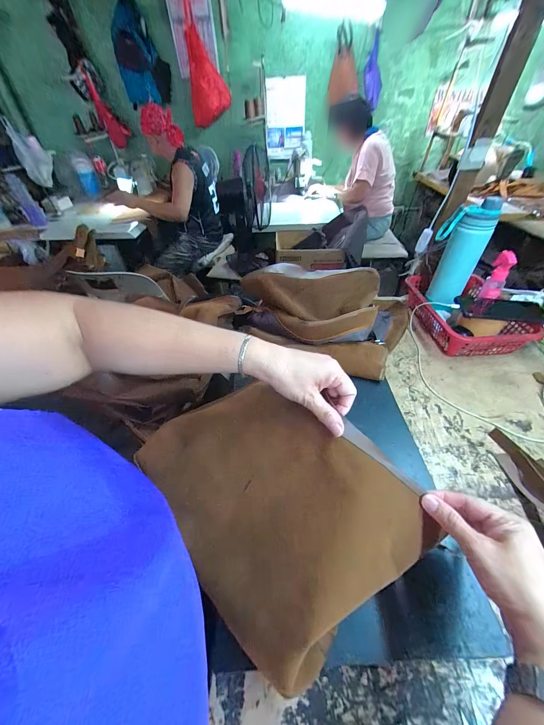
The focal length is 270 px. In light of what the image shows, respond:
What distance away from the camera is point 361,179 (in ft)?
5.619

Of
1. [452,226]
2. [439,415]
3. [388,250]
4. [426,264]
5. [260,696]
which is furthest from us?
[388,250]

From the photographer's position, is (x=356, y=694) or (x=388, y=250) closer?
(x=356, y=694)

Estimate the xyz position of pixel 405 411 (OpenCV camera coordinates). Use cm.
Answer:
(24.8, 9.1, 50.3)

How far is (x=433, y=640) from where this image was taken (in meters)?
0.273

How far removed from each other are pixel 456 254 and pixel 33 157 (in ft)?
8.821

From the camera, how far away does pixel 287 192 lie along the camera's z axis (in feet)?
6.803

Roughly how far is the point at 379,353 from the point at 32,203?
2607 mm

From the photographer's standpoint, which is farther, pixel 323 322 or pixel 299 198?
pixel 299 198

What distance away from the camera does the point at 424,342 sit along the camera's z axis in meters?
0.645

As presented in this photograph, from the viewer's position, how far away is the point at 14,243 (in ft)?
6.795

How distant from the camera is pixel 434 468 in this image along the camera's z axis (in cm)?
43.0

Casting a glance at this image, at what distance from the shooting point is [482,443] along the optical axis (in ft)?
1.502

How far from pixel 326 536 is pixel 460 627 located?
0.183 m

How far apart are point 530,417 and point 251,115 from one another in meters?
2.802

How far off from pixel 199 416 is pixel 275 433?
0.441ft

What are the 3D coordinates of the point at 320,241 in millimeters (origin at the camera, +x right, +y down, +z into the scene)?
(278, -699, 1561)

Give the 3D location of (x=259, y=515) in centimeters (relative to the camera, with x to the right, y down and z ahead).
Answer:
(-1.4, 16.7, 29.5)

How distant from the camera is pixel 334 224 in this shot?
156.4cm

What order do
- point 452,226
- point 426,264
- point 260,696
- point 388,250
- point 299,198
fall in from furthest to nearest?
point 299,198, point 388,250, point 426,264, point 452,226, point 260,696

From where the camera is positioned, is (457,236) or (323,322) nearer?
(323,322)

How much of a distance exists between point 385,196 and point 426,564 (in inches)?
85.61

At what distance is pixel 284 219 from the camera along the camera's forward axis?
1.708m
